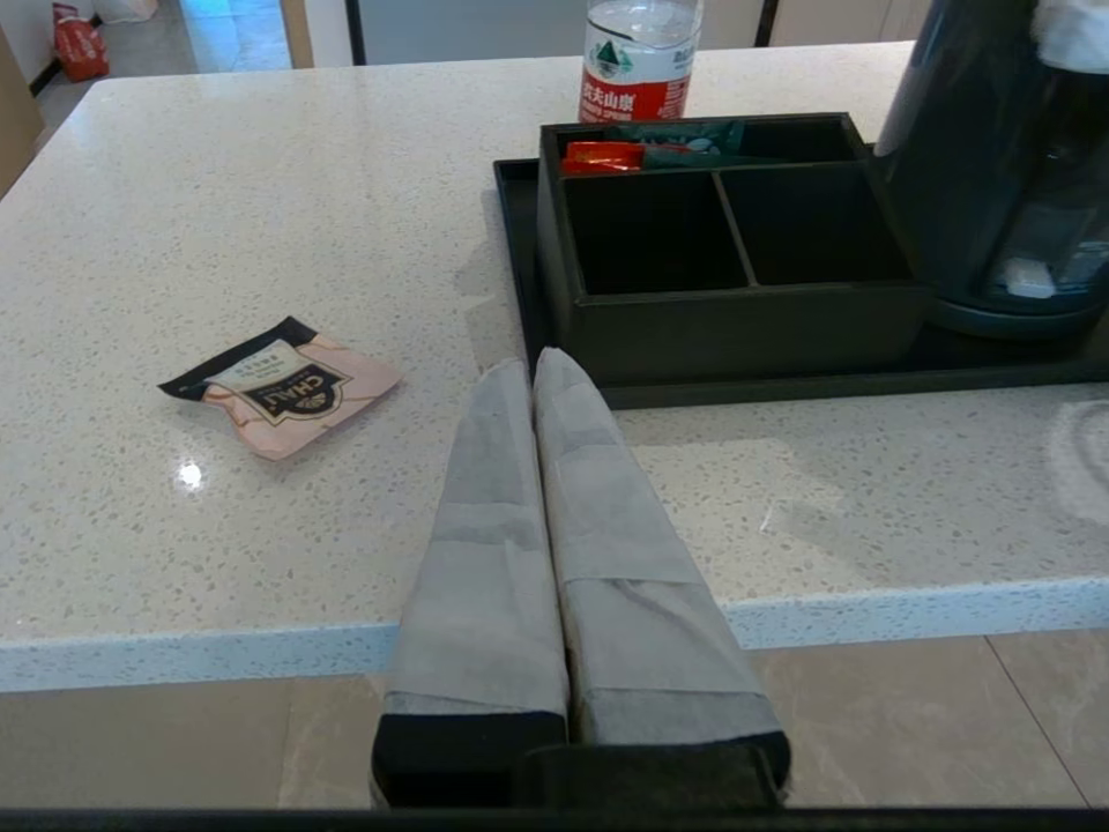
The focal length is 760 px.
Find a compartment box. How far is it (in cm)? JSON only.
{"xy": [729, 273], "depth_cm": 35.6}
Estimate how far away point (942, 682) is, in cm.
115.2
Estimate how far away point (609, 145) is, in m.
0.387
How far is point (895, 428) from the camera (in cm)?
36.0
